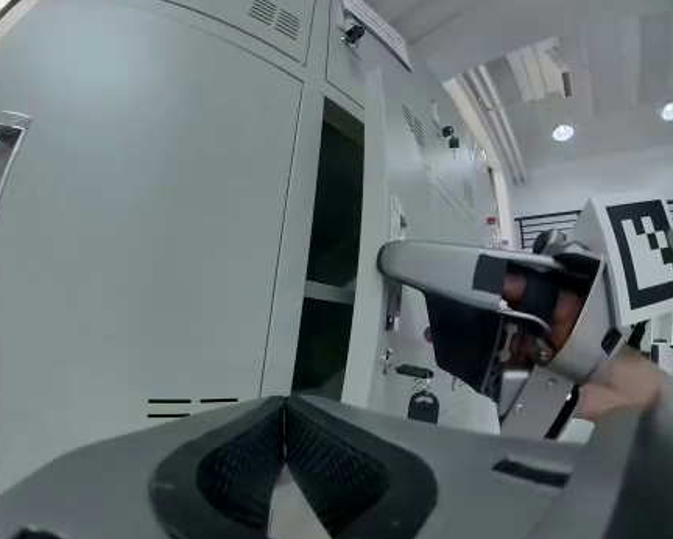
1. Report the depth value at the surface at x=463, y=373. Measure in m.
0.169
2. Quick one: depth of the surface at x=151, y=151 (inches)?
4.7
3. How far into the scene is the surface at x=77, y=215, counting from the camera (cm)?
8.5
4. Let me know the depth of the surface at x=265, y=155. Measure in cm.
18.5
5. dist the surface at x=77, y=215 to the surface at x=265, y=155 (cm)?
15.0
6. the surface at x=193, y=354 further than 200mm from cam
No
